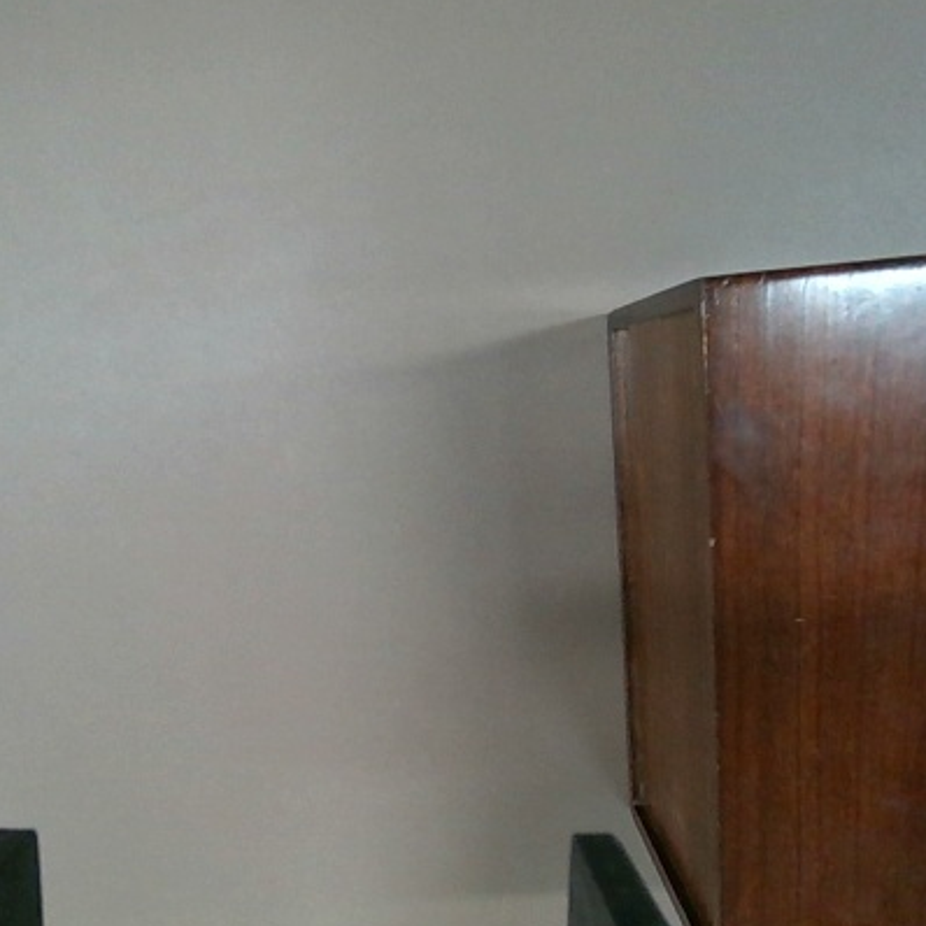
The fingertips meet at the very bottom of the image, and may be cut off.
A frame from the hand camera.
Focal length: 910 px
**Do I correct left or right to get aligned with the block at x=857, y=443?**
right

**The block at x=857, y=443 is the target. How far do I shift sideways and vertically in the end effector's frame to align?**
221 millimetres to the right / 84 millimetres up

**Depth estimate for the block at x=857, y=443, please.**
381 millimetres

